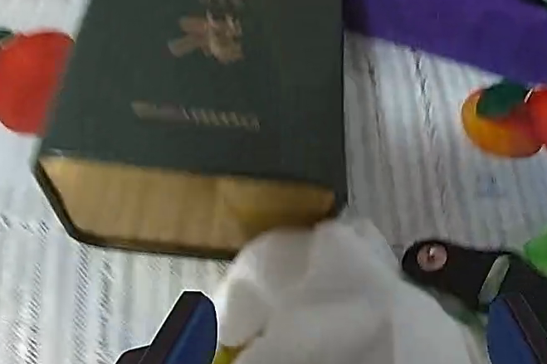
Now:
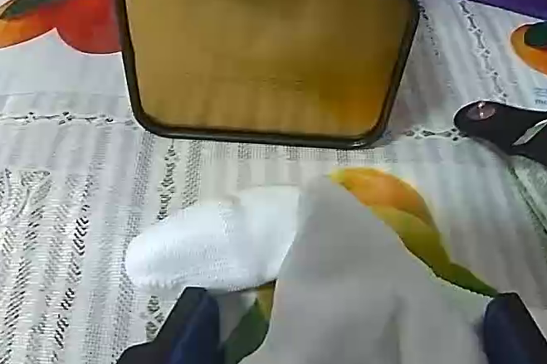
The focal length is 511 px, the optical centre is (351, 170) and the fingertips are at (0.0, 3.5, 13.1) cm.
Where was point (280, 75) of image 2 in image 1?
[209, 189]
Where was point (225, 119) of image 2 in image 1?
[155, 231]
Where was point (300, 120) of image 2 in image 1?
[230, 233]
